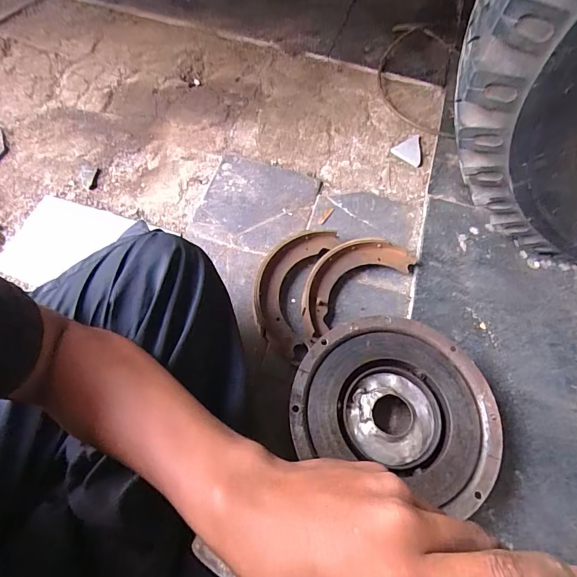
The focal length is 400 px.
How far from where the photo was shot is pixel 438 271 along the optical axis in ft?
2.24

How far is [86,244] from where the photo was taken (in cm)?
68.2

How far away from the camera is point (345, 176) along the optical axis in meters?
0.78

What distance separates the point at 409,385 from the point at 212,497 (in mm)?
391

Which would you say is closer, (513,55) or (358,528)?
(358,528)

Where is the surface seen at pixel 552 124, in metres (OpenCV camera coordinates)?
(0.309, -0.192, 0.464)

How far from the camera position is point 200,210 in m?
0.71

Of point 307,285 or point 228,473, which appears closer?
point 228,473

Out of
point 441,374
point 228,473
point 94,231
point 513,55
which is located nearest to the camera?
point 228,473

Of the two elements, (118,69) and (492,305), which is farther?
(118,69)

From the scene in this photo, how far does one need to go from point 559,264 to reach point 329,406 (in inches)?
20.11

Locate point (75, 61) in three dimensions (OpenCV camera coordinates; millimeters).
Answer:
(-440, -470, 821)

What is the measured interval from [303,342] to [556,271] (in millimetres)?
478

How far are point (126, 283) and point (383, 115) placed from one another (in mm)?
674

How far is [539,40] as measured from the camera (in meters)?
0.39

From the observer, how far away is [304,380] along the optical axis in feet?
1.70

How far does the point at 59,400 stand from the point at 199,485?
151mm

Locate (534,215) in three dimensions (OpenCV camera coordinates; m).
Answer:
(0.373, -0.111, 0.599)

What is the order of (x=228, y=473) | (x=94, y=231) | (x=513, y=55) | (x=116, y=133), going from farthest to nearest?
(x=116, y=133) > (x=94, y=231) > (x=513, y=55) > (x=228, y=473)

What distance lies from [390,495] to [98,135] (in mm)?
806

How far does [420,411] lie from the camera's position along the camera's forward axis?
1.748 feet

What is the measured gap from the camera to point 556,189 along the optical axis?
1.810 feet

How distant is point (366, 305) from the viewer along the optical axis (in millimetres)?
643
